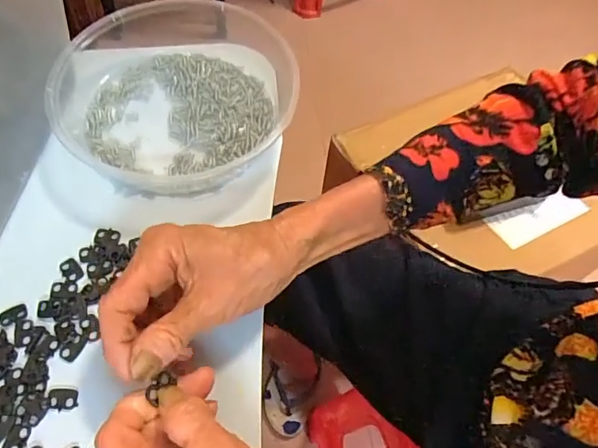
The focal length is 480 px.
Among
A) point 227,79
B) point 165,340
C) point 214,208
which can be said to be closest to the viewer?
point 165,340

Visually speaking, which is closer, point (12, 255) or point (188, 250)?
point (188, 250)

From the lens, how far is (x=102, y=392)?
0.894 ft

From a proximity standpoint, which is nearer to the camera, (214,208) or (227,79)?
(214,208)

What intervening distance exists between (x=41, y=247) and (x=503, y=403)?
343 mm

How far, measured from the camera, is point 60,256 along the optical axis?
0.32m

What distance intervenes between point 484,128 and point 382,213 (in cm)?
8.5

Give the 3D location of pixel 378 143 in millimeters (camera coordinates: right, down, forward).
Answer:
(115, -118, 734)

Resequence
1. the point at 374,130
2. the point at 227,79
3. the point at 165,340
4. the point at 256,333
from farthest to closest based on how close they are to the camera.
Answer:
the point at 374,130
the point at 227,79
the point at 256,333
the point at 165,340

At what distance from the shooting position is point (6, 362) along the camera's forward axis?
0.28 meters

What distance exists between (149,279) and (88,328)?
87 mm

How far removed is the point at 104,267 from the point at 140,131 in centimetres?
12.4

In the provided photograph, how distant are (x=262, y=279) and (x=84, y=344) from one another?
130mm

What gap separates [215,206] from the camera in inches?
13.90

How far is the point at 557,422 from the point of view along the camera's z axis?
0.30 m

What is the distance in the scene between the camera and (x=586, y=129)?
31.9 cm

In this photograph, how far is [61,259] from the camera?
12.46 inches

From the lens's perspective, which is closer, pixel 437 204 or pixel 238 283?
pixel 238 283

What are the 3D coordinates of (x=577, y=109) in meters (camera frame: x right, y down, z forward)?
(0.166, -0.068, 0.316)

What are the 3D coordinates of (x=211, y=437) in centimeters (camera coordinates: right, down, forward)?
(-4.0, 9.7, 20.8)

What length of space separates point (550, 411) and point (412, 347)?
190 millimetres

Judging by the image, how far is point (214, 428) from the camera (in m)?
0.21

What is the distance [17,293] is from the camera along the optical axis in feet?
0.98
